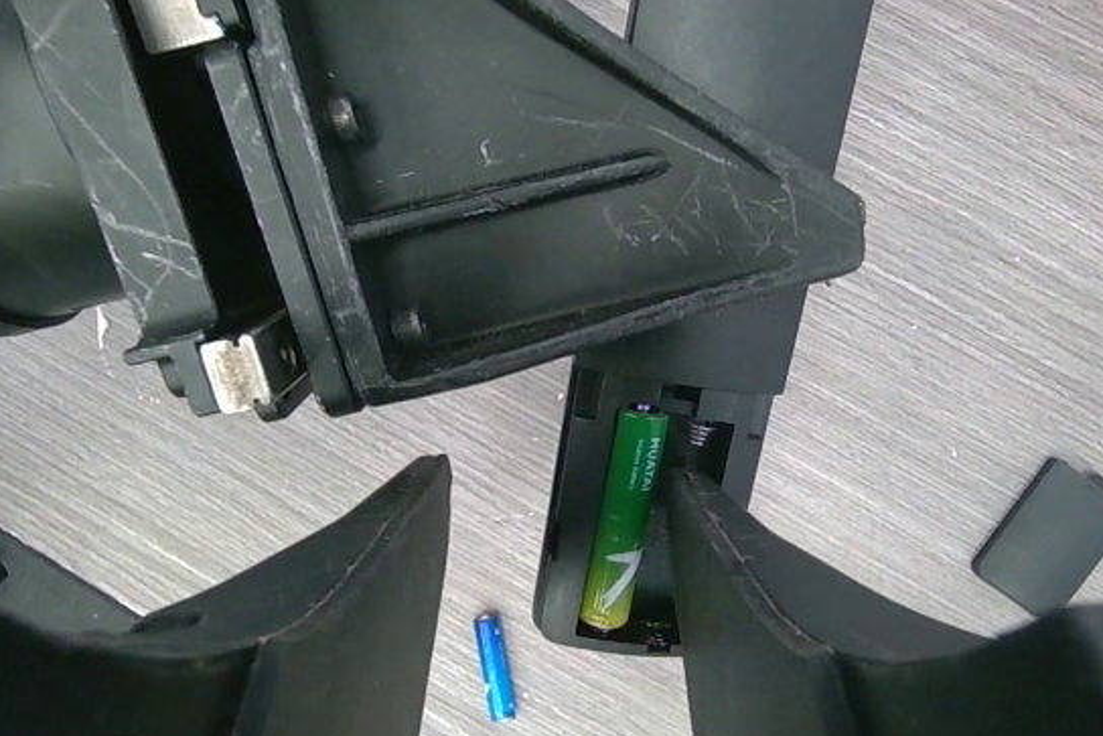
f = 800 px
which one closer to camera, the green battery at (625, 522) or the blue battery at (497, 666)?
the green battery
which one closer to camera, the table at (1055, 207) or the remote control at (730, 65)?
the remote control
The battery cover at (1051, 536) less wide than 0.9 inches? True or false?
false
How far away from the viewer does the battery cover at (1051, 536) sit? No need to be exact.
12 inches
